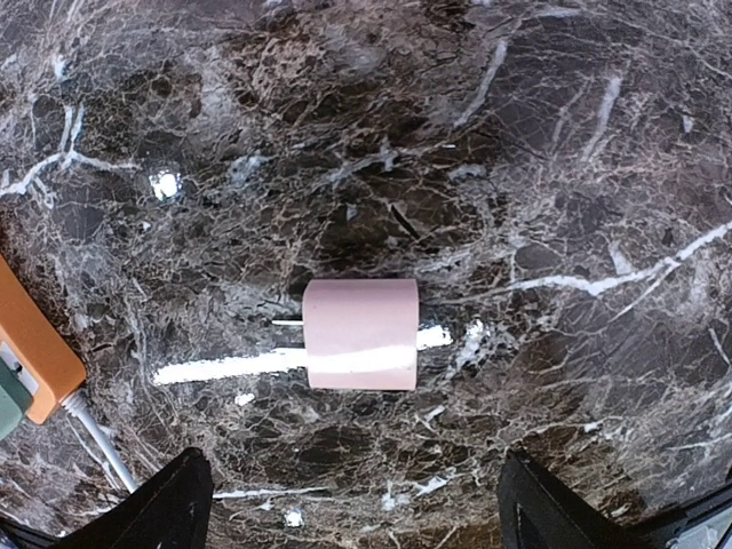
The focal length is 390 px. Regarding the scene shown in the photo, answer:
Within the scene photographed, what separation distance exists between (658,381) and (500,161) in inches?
6.11

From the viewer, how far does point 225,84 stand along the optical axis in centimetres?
14.0

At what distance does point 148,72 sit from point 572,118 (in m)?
0.180

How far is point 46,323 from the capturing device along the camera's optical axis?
7.08 inches

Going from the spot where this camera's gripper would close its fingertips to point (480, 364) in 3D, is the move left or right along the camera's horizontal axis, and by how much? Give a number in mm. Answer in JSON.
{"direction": "right", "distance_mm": 57}

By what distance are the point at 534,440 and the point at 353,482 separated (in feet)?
0.337

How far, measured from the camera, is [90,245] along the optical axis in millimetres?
166

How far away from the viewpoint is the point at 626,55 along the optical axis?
12.2 cm

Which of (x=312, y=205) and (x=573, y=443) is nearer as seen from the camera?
(x=312, y=205)

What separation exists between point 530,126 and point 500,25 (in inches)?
1.67

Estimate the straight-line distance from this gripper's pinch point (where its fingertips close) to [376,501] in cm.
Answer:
13.9

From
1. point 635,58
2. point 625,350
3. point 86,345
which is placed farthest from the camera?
point 86,345

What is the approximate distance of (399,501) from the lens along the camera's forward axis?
204 mm

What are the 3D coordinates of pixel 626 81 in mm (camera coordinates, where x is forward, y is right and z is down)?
(126, 115, -82)

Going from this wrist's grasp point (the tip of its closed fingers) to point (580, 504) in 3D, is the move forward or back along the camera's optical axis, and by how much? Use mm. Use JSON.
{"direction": "back", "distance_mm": 32}

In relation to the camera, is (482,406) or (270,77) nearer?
(270,77)

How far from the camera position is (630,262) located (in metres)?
0.150

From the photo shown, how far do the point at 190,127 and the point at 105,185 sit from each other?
5.4 cm

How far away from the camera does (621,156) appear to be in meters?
0.136

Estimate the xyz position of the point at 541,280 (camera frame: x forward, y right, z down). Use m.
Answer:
(0.157, 0.080, 0.002)

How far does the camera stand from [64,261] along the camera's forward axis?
17.1cm

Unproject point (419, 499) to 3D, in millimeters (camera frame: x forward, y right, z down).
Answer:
(203, 37, 131)

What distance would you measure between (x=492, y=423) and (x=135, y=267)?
193 millimetres

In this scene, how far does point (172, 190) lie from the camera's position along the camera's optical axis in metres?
0.155

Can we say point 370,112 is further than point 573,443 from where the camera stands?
No

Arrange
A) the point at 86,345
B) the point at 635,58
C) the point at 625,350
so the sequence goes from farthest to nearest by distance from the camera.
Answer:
the point at 86,345
the point at 625,350
the point at 635,58

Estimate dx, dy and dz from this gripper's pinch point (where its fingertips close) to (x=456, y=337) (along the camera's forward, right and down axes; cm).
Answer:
(7.4, 4.4, -2.4)
